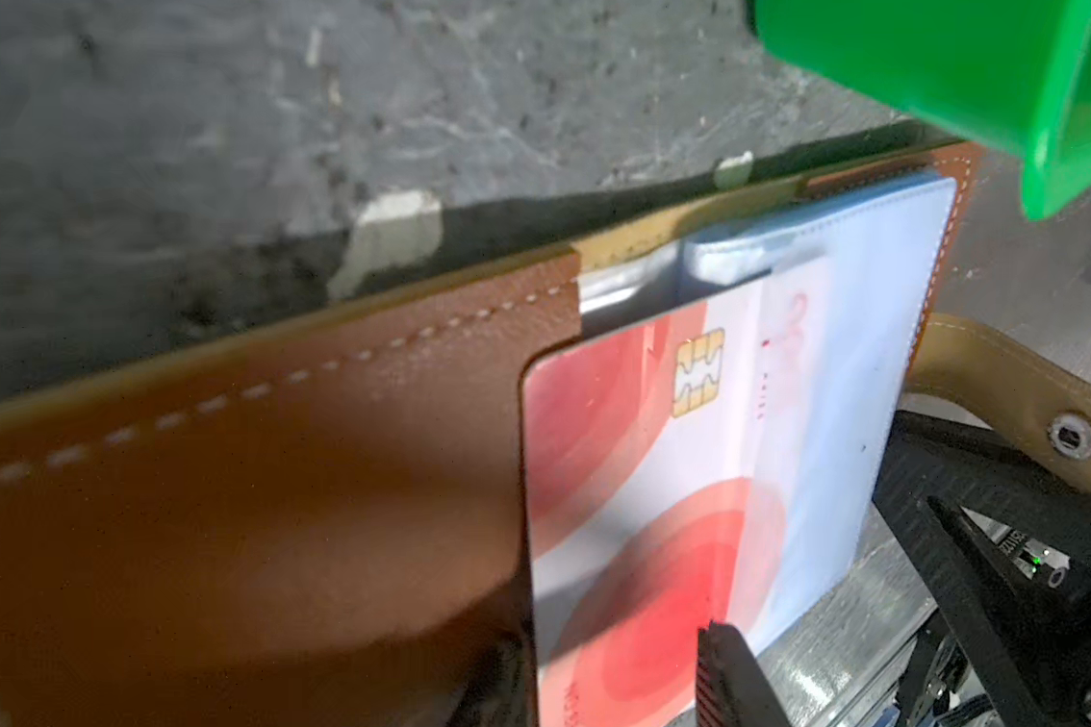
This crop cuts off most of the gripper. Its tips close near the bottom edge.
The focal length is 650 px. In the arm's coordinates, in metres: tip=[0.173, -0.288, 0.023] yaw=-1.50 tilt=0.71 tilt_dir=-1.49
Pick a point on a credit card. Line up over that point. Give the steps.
Credit card: pixel (634, 517)
Where the gripper would land: (587, 650)
Gap right in the image: about 0.008 m
Gap up in the image: about 0.020 m
Image right, in the arm's axes = (cos(yaw), sin(yaw)) = (cos(-1.50), sin(-1.50)) = (0.071, -0.997)
Image up, in the arm's axes = (-sin(yaw), cos(yaw)) = (0.997, 0.071)
Move = gap right * image right + gap up * image up = 0.008 * (0.071, -0.997) + 0.020 * (0.997, 0.071) = (0.021, -0.007) m
New position = tip + move = (0.173, -0.288) + (0.021, -0.007) = (0.194, -0.295) m
Distance to move = sqrt(0.021^2 + (-0.007)^2) = 0.022 m
Lined up already (within 0.02 m)? 0.022 >= 0.02, so no
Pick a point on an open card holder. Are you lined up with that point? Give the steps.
Open card holder: pixel (191, 607)
Where the gripper would land: (587, 650)
Gap right in the image: about -0.042 m
Gap up in the image: about 0.038 m
Image right, in the arm's axes = (cos(yaw), sin(yaw)) = (cos(-1.50), sin(-1.50)) = (0.071, -0.997)
Image up, in the arm's axes = (-sin(yaw), cos(yaw)) = (0.997, 0.071)
Move = gap right * image right + gap up * image up = -0.042 * (0.071, -0.997) + 0.038 * (0.997, 0.071) = (0.035, 0.045) m
New position = tip + move = (0.173, -0.288) + (0.035, 0.045) = (0.208, -0.243) m
Distance to move = sqrt(0.035^2 + 0.045^2) = 0.057 m
Lined up (within 0.02 m)? 0.057 >= 0.02, so no
